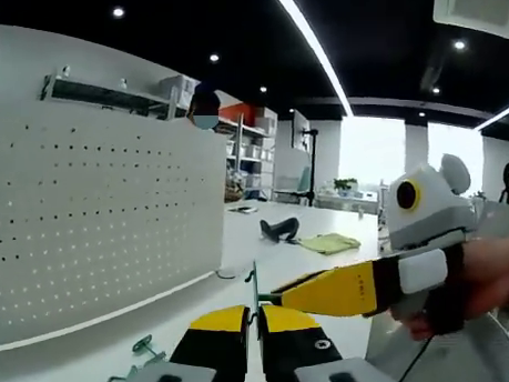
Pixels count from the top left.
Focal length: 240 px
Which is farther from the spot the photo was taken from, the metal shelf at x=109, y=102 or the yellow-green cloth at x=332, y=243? the metal shelf
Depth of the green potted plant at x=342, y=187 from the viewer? 3939 mm
